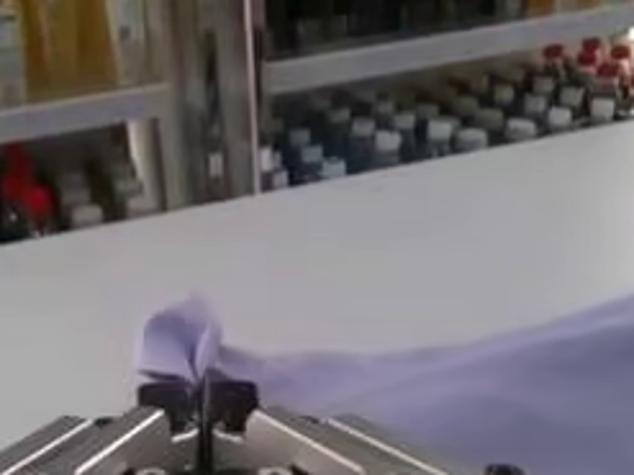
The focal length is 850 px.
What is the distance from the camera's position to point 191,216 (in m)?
0.48

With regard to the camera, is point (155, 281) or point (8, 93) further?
point (8, 93)

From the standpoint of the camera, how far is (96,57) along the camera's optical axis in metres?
0.97

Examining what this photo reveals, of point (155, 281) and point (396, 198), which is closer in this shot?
point (155, 281)

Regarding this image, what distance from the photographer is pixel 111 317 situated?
0.38 m

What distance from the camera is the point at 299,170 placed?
1.19 meters

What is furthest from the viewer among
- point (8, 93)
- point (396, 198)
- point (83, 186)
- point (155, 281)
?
point (83, 186)

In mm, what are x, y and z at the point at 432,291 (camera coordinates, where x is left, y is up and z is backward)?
(-50, -24, -408)

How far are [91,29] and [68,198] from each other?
9.12 inches

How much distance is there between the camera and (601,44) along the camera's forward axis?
1478 millimetres

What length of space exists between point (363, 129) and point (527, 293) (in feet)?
2.70

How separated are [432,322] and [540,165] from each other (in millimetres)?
195

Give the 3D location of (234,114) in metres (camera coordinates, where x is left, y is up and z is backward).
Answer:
(0.093, 0.137, -0.939)

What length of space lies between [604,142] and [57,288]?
1.182 feet

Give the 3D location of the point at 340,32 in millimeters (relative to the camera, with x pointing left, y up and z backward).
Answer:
(-26, 265, -1107)

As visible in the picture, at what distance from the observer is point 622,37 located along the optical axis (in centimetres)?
163.5

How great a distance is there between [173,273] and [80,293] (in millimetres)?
47

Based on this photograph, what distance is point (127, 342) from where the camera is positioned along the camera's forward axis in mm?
363

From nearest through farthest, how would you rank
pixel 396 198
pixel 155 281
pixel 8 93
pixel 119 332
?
1. pixel 119 332
2. pixel 155 281
3. pixel 396 198
4. pixel 8 93

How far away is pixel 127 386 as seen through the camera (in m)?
0.34

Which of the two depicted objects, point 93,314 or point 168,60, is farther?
point 168,60

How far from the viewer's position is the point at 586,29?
1.24 meters

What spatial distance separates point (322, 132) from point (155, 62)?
0.35 m
